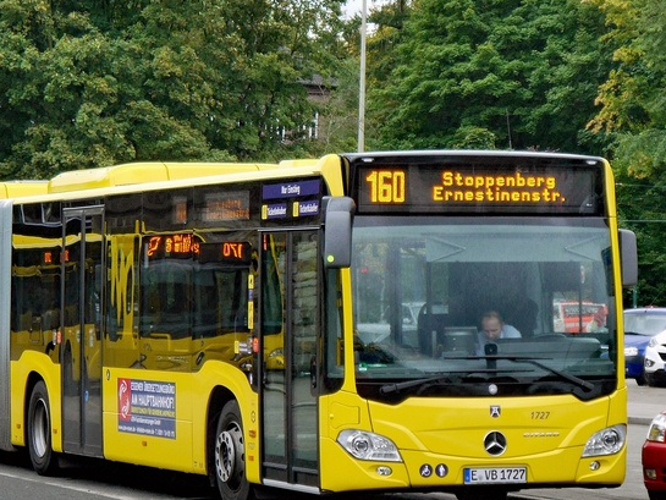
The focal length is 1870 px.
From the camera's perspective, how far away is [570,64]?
6888cm

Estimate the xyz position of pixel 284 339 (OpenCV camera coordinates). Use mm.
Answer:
(-385, 701, 14756)

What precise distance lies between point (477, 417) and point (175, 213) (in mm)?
4272

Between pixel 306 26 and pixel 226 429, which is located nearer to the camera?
pixel 226 429

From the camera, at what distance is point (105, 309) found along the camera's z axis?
18.4 metres

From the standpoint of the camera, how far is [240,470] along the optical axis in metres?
15.6

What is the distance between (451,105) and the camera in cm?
7119

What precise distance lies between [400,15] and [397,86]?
775cm

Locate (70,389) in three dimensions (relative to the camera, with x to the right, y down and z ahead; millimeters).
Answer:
(-2711, 1439, 19295)

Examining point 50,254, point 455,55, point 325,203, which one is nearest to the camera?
point 325,203

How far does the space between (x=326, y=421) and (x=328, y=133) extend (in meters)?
56.3

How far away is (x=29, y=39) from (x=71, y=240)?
41438 millimetres

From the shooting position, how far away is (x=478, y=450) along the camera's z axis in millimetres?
14064

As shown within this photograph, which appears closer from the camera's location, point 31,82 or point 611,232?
point 611,232

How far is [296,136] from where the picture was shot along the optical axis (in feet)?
221

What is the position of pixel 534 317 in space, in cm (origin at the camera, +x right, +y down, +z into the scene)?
(153, 51, 1432)

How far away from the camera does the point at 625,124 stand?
2671 inches

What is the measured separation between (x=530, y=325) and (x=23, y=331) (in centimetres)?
801

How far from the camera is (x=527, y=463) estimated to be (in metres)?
14.2

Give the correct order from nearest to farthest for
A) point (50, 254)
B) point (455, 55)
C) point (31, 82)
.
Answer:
point (50, 254) < point (31, 82) < point (455, 55)

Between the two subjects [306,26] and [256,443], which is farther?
[306,26]

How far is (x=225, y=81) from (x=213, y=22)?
92.2 inches

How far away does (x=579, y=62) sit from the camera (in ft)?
225
